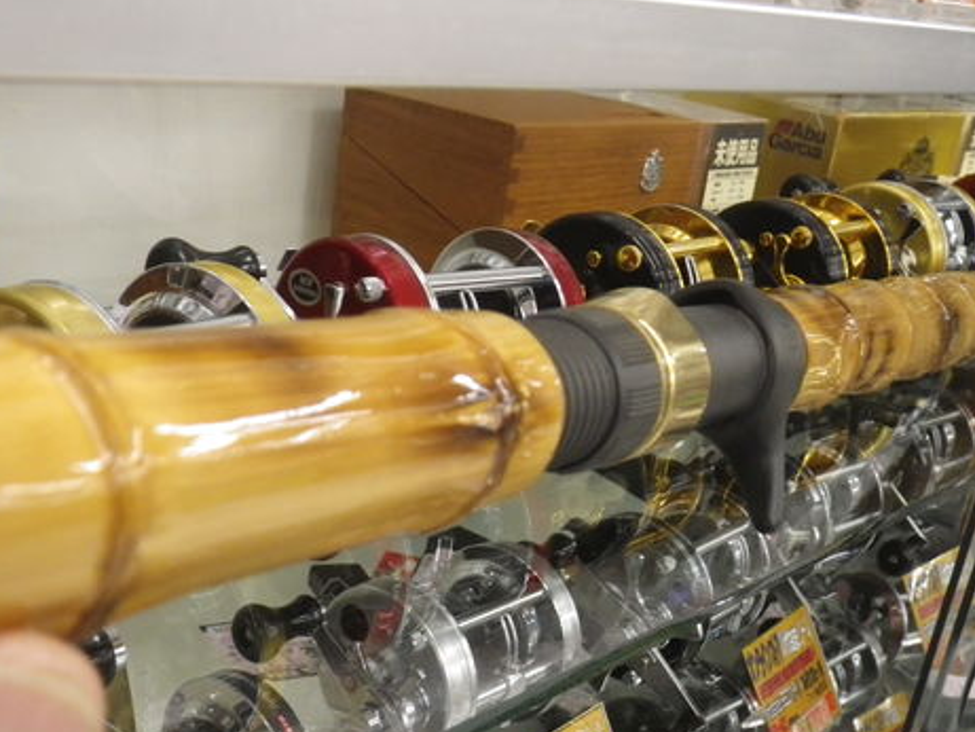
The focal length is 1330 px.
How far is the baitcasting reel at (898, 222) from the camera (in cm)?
50.5
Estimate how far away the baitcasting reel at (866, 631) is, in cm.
65.8
